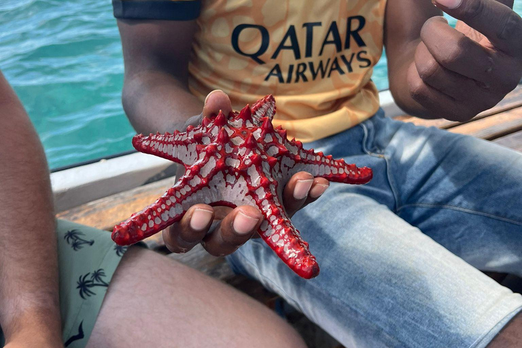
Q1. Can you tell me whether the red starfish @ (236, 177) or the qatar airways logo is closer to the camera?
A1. the red starfish

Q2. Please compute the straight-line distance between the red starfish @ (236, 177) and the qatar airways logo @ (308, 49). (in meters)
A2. about 0.281 meters

